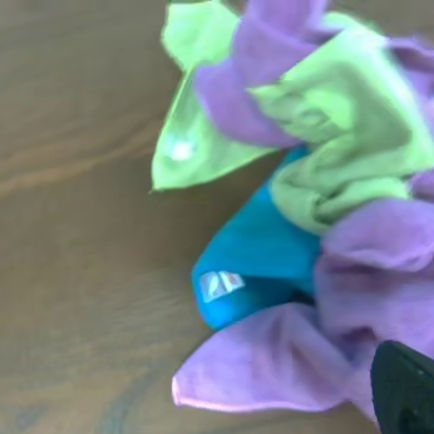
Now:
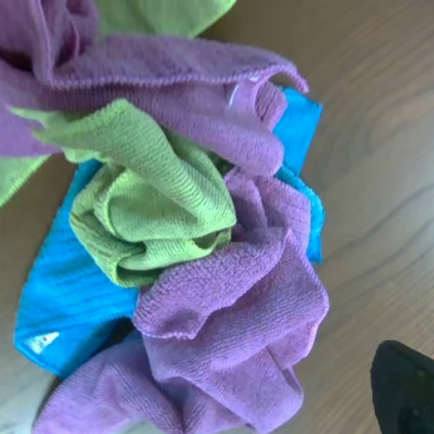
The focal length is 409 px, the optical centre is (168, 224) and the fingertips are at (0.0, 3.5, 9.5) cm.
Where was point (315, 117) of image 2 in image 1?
out of view
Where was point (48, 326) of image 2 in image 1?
[230, 268]
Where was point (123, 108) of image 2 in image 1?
[362, 33]
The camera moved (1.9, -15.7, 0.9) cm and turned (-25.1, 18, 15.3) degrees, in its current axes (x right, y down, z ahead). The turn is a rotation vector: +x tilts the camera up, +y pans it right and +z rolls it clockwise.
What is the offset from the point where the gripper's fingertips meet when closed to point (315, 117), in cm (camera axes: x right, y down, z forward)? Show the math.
Match in image 1: out of view, so can't triangulate
Estimated depth ≈ 31.0 cm
Right of the camera = (x - centre x) · depth / focal length = (315 - 168) · 31.0 / 409 = 11.1 cm
Down from the camera = (y - centre y) · depth / focal length = (117 - 224) · 31.0 / 409 = -8.1 cm
Offset = (right, down, depth) - fingertips = (11.1, -8.1, 31.0) - (0.0, 3.5, 9.5) = (11.1, -11.6, 21.5) cm
Between the fingers? no
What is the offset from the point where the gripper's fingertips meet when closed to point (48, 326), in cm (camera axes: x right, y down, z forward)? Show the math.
Match in image 1: (230, 268)
Lens distortion: small
Corrected for the turn = (230, 268) rotated by (25.1, -18, -15.3) degrees = (84, 83)
Shift in y = 83 - 326 = -243 px
Pixels from centre = 83 - 224 = -141 px
Depth = (focal length · move down - pixels from centre · move ahead) / shift = (409 · (-15.7) - (-141) · 0.9) / (-243) = (-6421.3 - (-126.9)) / (-243) = -6294.4 / (-243) = 25.9 cm
Right of the camera = (x - centre x) · depth / focal length = (48 - 168) · 25.9 / 409 = -7.6 cm
Down from the camera = (y - centre y) · depth / focal length = (326 - 224) · 25.9 / 409 = 6.5 cm
Offset = (right, down, depth) - fingertips = (-7.6, 6.5, 25.9) - (0.0, 3.5, 9.5) = (-7.6, 3.0, 16.4) cm
Between the fingers? no
